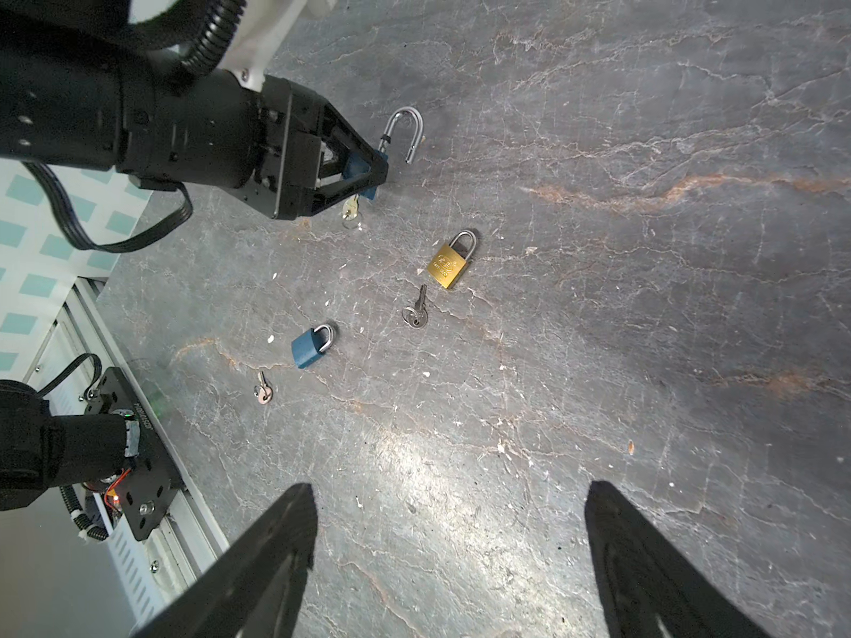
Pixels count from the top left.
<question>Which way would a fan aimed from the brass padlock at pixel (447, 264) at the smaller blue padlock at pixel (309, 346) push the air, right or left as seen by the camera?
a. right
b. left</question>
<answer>b. left</answer>
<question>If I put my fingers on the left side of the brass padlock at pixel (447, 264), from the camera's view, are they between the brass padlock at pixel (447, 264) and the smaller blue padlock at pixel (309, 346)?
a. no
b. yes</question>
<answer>b. yes</answer>
